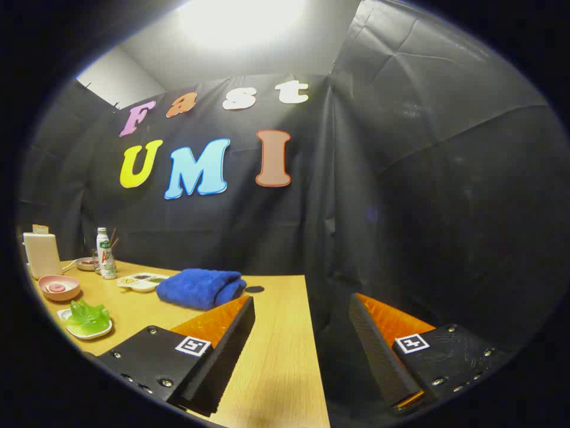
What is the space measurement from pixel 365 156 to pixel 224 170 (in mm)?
475

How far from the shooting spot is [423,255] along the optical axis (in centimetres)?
42.3

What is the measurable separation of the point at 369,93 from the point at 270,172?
476 millimetres

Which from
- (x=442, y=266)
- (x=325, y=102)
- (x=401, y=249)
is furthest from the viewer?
(x=325, y=102)

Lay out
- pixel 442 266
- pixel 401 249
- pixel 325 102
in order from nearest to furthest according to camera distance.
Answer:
pixel 442 266
pixel 401 249
pixel 325 102

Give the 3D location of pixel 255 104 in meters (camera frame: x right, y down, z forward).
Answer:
(-0.127, -0.486, 0.640)

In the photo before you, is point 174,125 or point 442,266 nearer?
point 442,266

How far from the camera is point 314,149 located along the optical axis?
24.99 inches

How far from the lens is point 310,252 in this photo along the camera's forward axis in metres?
0.630

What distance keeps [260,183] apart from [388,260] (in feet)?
1.599

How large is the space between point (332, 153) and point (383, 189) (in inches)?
9.02

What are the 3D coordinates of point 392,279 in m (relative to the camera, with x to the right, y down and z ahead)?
(0.321, 0.224, 0.489)

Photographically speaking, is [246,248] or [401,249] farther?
[246,248]

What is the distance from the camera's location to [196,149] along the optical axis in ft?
2.127

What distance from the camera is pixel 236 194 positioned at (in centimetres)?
62.7

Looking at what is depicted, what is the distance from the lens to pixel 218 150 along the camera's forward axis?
0.638 metres

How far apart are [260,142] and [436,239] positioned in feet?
2.128

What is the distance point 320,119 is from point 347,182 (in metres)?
0.284

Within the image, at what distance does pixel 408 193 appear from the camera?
47.5 centimetres

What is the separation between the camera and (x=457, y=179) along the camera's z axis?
35.6 cm

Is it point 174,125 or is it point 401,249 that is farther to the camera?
point 174,125

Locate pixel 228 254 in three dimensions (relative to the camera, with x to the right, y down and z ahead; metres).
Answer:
(-0.192, 0.155, 0.628)

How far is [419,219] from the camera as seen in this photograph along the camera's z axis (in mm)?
443
